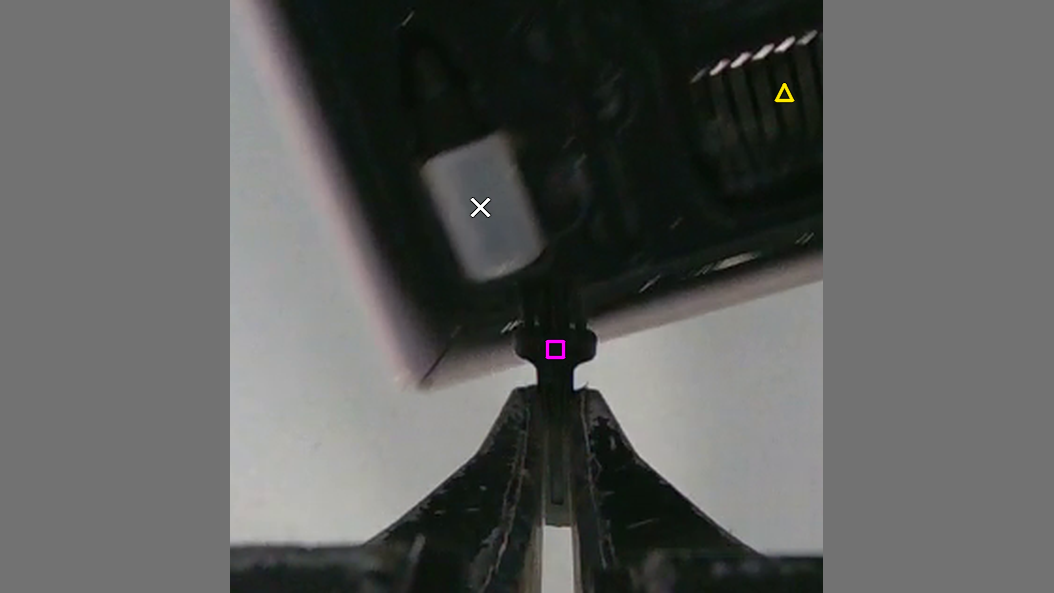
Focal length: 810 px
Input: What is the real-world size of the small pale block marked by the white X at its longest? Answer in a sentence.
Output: At its longest, the small pale block marked by the white X measures roughly 3.2 cm.
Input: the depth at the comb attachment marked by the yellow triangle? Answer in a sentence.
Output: The distance from the camera to the comb attachment marked by the yellow triangle comes out to 17.8 cm.
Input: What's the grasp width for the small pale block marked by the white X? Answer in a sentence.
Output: The small pale block marked by the white X is roughly 2.2 cm across.
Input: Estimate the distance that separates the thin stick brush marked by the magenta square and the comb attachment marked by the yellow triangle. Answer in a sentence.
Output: The thin stick brush marked by the magenta square and the comb attachment marked by the yellow triangle sit about 8.5 cm from each other.
